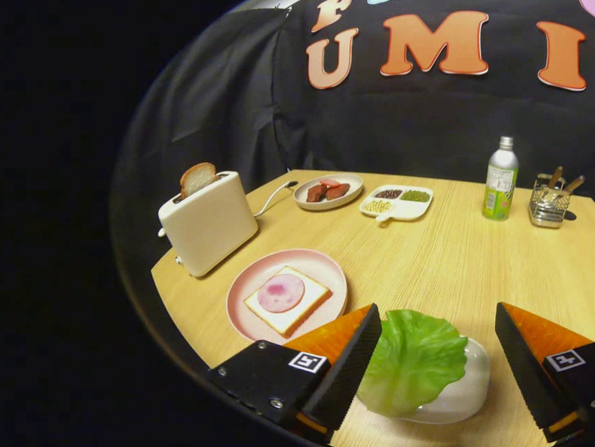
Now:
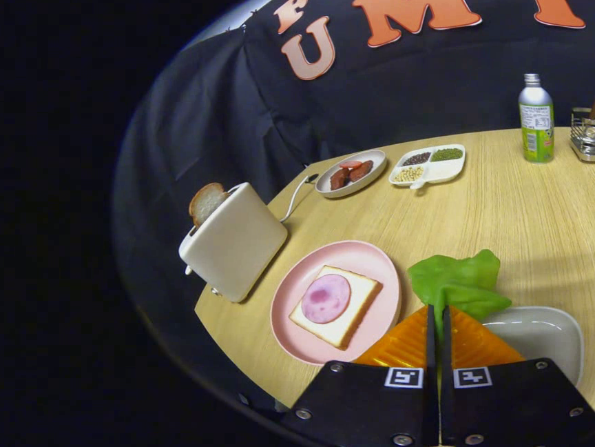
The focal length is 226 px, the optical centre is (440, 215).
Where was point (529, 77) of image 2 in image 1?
[504, 141]
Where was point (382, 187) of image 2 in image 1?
[352, 212]
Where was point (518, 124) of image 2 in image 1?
[484, 181]
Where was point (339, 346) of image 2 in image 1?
[283, 334]
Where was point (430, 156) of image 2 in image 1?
[400, 194]
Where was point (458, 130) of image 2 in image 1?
[433, 175]
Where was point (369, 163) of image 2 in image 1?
[346, 186]
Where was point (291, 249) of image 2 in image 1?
[258, 243]
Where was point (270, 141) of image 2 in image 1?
[264, 136]
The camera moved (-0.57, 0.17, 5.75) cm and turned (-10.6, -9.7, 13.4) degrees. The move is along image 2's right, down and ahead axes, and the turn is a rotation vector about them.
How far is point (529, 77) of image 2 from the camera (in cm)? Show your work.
Match in image 1: (504, 141)
Lens distortion: too large to triangulate
Estimated depth ≈ 29.5 cm
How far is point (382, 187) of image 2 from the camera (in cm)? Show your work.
Match in image 1: (352, 212)
Lens distortion: small
Corrected for the turn = (352, 212) rotated by (10.6, 9.7, -13.4) degrees = (390, 187)
Shift in x = 390 - 382 = 8 px, too small to triangulate
Estimated depth ≈ 48.5 cm
